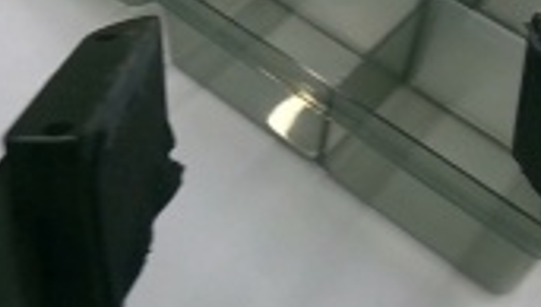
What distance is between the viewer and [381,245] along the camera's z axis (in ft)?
0.644

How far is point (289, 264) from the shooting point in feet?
0.630

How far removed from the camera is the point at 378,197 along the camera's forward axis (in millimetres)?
196

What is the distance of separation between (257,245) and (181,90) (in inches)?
2.36

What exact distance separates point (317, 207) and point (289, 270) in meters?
0.021

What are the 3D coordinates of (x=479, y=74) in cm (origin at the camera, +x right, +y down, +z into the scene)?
(6.3, -2.4, 20.3)

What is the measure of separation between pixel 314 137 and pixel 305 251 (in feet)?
0.105

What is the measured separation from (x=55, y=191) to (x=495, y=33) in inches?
5.84

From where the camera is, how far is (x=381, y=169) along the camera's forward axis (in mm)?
187

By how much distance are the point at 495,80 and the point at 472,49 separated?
0.47 inches

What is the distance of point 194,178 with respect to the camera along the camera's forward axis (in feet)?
0.674

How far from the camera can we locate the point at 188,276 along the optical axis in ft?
0.619

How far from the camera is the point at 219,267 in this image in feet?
0.625

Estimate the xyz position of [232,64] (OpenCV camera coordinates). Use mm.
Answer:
(-11, -26, 203)

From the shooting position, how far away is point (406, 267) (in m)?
0.193

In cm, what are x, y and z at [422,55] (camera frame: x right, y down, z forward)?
(4.8, -3.1, 21.2)

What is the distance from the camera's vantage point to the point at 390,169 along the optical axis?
184 millimetres
